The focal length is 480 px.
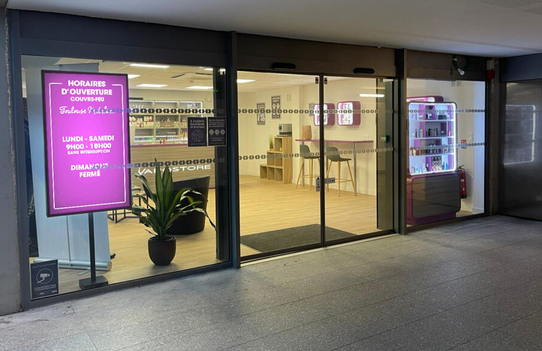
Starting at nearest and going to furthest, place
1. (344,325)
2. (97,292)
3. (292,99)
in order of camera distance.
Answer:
(344,325)
(97,292)
(292,99)

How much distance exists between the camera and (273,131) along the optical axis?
488cm

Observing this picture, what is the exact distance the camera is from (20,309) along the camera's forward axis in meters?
3.61

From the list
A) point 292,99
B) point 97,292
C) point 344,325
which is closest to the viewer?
point 344,325

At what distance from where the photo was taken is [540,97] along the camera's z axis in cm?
649

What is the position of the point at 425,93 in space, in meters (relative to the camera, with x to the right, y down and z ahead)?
(1.99, -1.06, 6.27)

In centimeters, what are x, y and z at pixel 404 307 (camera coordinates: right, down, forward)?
(99, 98, 358)

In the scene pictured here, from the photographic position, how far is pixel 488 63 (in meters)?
6.81

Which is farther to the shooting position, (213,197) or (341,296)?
(213,197)

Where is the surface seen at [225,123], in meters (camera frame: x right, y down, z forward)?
(-0.43, -0.50, 4.56)

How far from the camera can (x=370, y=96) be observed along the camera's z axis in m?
5.76

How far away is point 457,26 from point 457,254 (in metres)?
2.28

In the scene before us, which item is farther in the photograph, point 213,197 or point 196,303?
point 213,197

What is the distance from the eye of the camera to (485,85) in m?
6.91

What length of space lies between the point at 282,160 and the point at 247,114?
0.67 meters

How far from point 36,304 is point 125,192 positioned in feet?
3.60

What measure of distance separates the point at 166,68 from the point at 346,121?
2.18 metres

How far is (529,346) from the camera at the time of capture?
2.92m

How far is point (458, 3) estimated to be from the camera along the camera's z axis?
3.71 meters

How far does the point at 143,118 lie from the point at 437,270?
2981 mm

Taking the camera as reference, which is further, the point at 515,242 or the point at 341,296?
the point at 515,242

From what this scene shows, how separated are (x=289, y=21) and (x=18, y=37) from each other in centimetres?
215

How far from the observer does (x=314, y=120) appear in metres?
5.22
